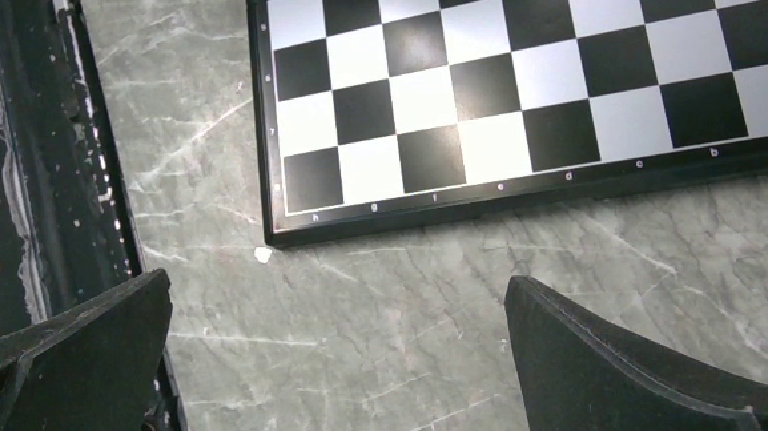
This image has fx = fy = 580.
Along the gripper's forward direction, how far do the fingertips have left to the board at (521,53)? Roughly is fine.
Counting only the direction the gripper points, the board at (521,53) is ahead of the jaw tips by 167 mm.
In order to align with the board at (521,53), should the arm translate left or right?
With respect to the fingers, the board at (521,53) is located on the right.
